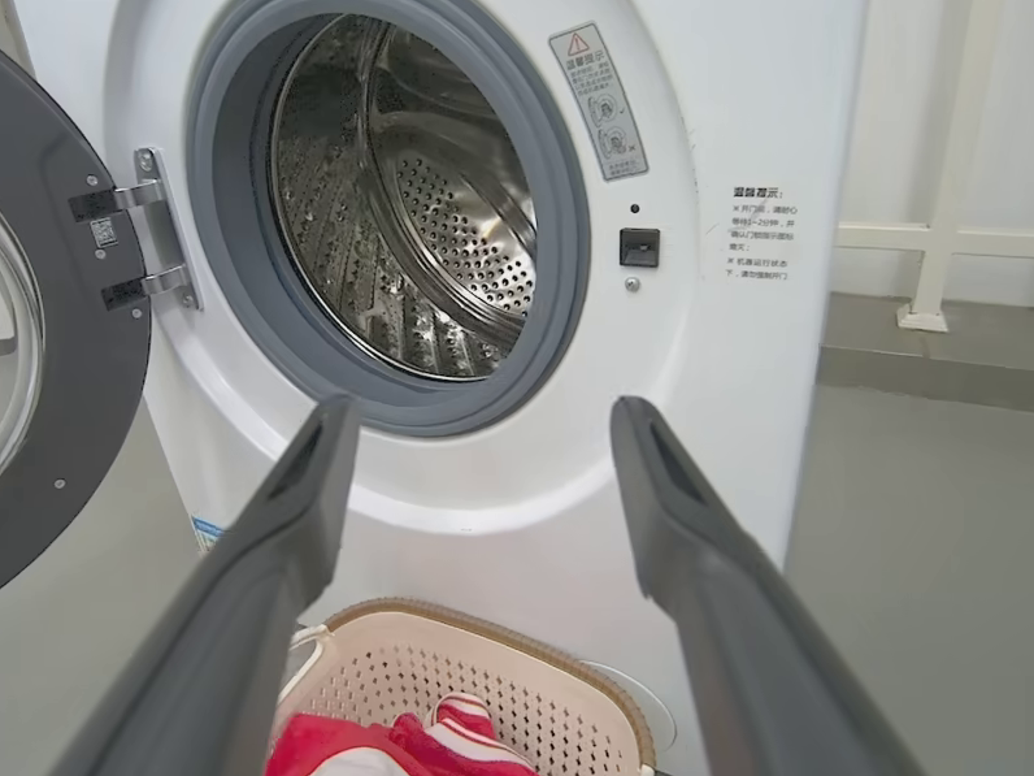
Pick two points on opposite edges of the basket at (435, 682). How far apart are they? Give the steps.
Actual size ≈ 28.4 cm
Opposite edges: (305, 662), (642, 716)
Size in the image = √((642 − 305)² + (716 − 662)²) = 341 px
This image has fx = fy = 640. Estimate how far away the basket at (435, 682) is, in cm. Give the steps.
Depth = focal length × actual size ÷ size in the image = 640 × 28.4 ÷ 341 = 53.3 cm
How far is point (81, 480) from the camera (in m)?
0.528
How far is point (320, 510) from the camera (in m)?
0.086
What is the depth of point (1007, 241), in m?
1.030
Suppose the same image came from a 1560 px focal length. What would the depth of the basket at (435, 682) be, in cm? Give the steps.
Depth = focal length × actual size ÷ size in the image = 1560 × 28.4 ÷ 341 = 129.9 cm
